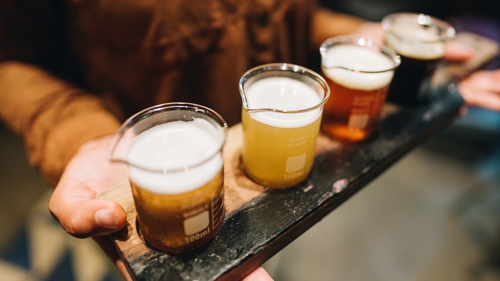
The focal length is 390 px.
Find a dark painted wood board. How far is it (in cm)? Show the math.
Position in the image: (280, 209)
Endpoints: (130, 271), (460, 104)
Span in pixels = sqrt((460 - 130)^2 + (271 - 104)^2) = 370 px
Physical span: about 22.2 cm
Depth = focal length * physical span / span in pixels = 390 * 22.2 / 370 = 23.4 cm
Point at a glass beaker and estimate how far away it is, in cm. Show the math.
Position in the image: (174, 173)
Endpoints: (165, 104), (185, 251)
Span in pixels = sqrt((185 - 165)^2 + (251 - 104)^2) = 148 px
Physical span: about 7.4 cm
Depth = focal length * physical span / span in pixels = 390 * 7.4 / 148 = 19.5 cm
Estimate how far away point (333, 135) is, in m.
0.290
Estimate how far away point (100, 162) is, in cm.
26.0
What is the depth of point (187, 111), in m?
0.212
